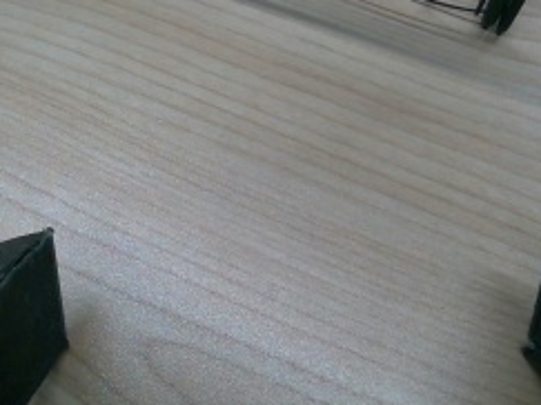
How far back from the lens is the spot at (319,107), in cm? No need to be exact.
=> About 12 cm
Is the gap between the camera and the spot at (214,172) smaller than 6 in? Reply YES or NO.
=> YES
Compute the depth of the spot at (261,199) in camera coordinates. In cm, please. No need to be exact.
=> About 11 cm
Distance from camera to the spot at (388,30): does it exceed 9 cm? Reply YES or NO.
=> YES
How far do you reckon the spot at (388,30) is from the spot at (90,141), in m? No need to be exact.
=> About 0.08 m
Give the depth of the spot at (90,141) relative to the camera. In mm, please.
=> About 113 mm
